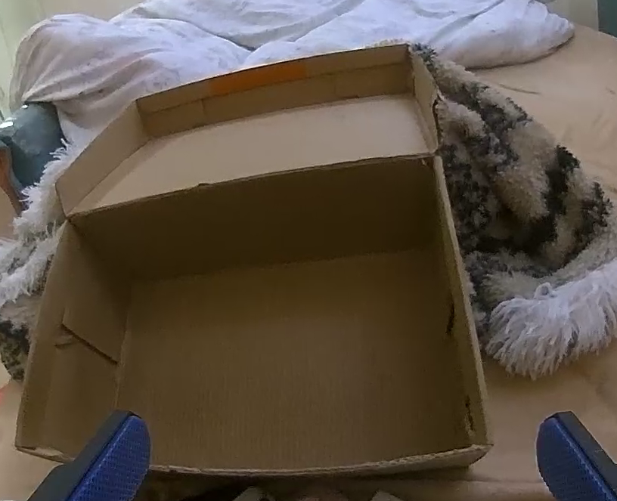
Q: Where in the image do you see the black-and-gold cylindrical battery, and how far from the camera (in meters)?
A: I can't tell, because I don't see any black-and-gold cylindrical battery.
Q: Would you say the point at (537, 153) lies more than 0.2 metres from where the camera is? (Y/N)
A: Y.
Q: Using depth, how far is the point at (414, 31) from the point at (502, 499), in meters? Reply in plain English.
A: roughly 1.034 metres
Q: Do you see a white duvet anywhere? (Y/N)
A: Y.
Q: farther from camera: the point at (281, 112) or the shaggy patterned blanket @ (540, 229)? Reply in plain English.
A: My answer is the point at (281, 112).
